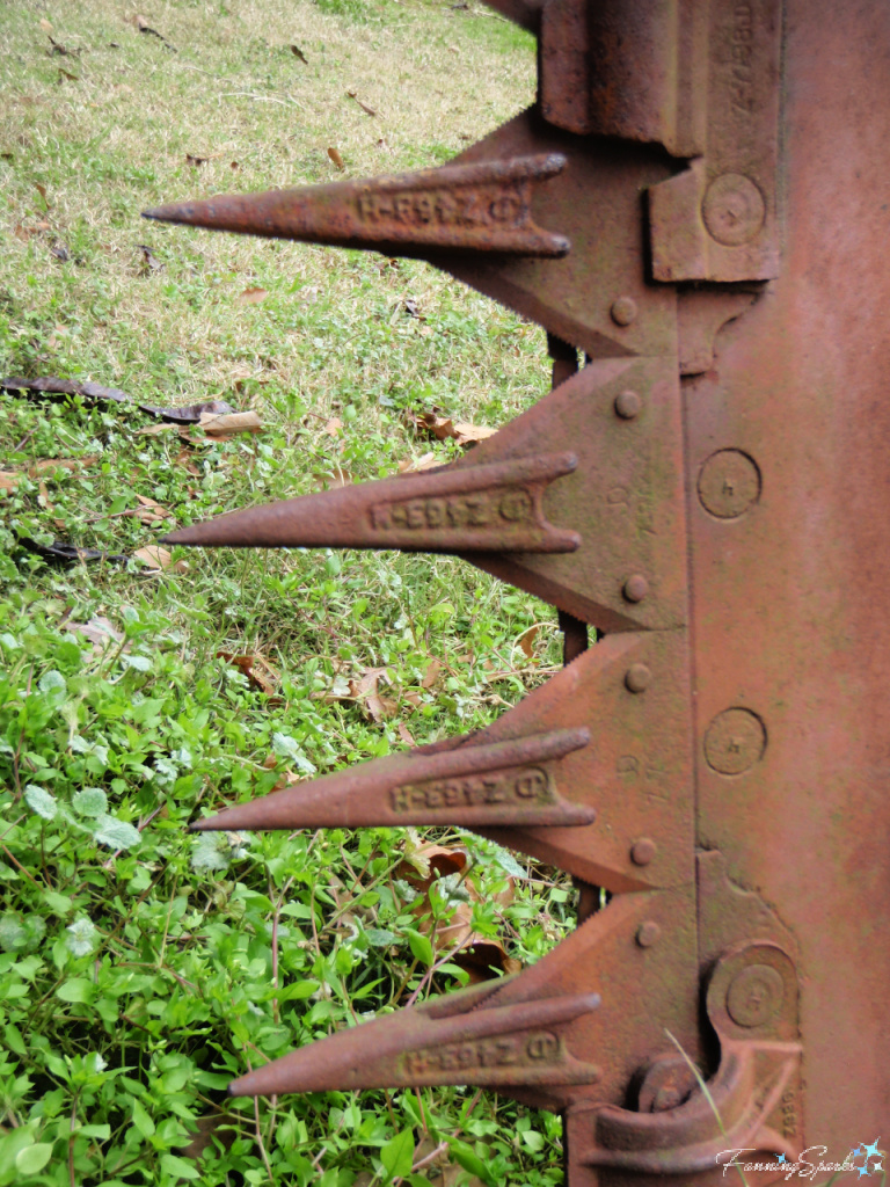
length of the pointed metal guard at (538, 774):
147 mm
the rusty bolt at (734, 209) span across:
21 mm
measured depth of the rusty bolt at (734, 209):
450 mm
